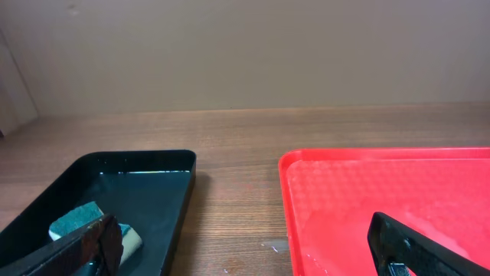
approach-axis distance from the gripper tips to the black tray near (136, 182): 9.5 inches.
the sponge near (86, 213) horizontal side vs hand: Left.
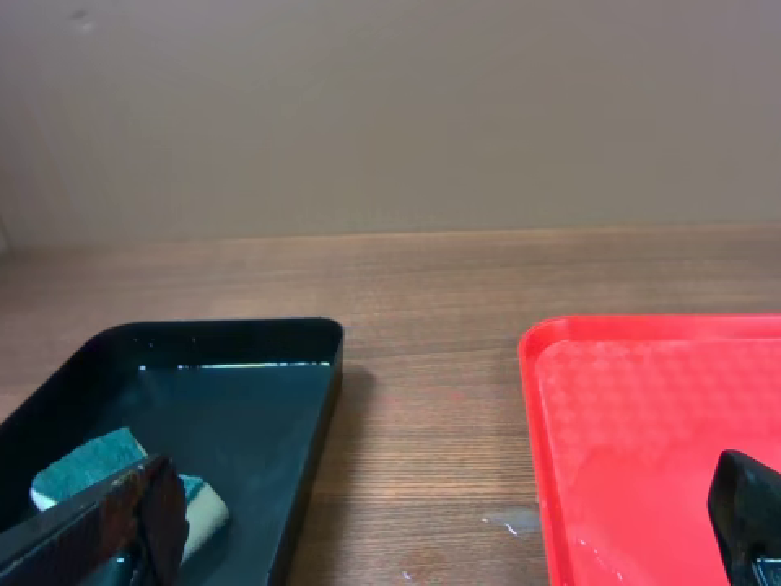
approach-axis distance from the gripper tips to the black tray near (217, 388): 9.5 inches.
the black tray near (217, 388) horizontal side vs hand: Left.
